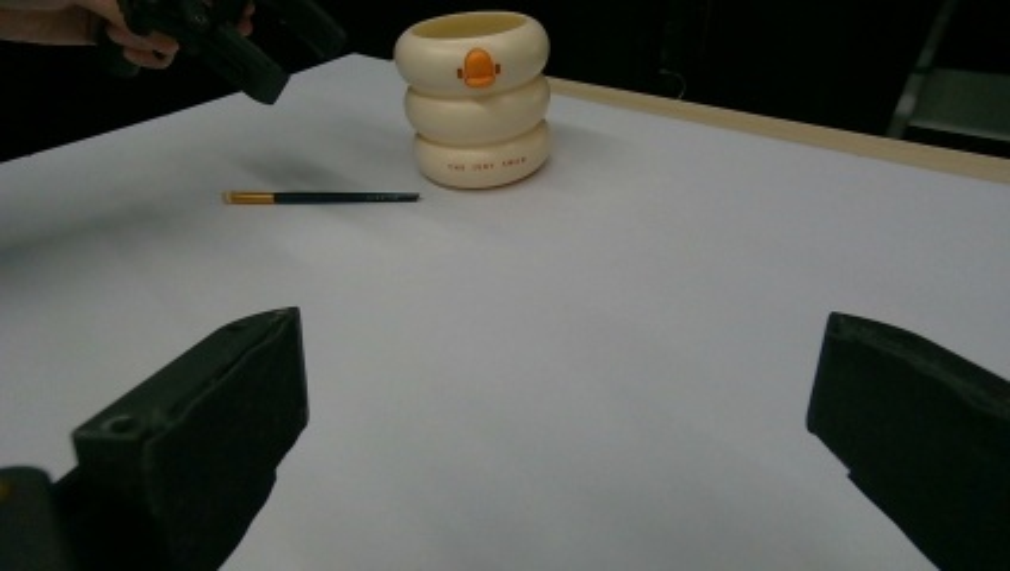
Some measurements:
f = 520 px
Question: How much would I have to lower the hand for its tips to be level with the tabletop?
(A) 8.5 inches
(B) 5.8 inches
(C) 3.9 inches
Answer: C

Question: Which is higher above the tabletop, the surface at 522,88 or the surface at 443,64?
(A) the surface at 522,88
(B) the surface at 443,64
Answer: B

